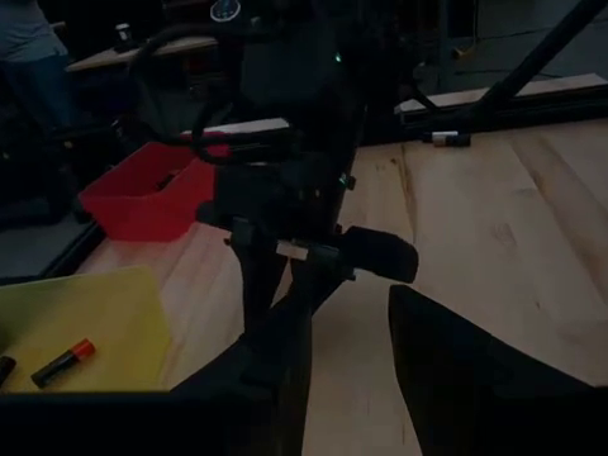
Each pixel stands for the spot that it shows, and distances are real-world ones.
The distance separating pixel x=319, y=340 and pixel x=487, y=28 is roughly 14 feet.
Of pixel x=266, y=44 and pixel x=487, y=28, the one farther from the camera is pixel x=487, y=28.
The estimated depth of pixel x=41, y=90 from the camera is 9 feet.
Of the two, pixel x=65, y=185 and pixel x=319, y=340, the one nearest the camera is pixel x=319, y=340.
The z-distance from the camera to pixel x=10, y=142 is 8 feet.
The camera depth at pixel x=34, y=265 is 7 feet.
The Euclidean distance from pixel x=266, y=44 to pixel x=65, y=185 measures 9 feet.
